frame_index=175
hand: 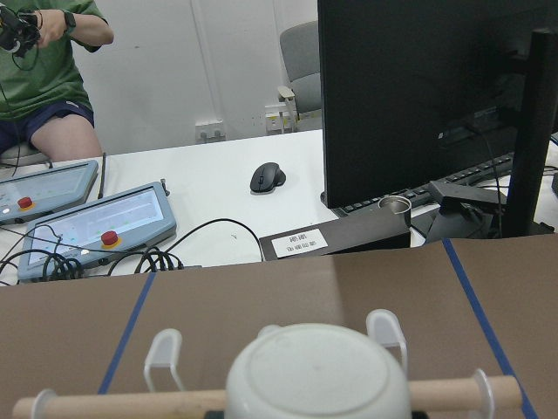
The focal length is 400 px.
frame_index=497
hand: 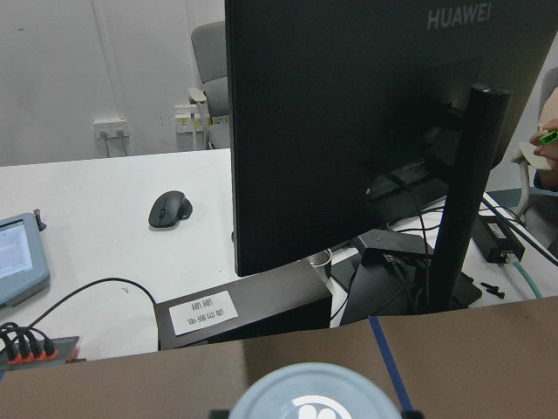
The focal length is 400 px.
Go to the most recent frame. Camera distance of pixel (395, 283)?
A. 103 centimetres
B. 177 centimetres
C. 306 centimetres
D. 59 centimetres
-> D.
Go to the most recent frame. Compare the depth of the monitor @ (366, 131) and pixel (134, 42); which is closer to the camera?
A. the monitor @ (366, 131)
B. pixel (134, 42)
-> A.
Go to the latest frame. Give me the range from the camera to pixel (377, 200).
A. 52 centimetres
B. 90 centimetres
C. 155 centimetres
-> A.
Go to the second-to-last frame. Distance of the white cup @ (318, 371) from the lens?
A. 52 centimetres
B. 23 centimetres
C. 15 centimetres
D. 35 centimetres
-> C.
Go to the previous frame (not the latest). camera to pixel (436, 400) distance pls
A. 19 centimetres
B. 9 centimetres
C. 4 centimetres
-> A.
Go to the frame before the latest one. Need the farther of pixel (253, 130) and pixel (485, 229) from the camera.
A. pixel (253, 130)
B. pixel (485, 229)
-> A.
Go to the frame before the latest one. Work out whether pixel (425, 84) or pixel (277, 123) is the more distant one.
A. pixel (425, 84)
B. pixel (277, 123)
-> B.
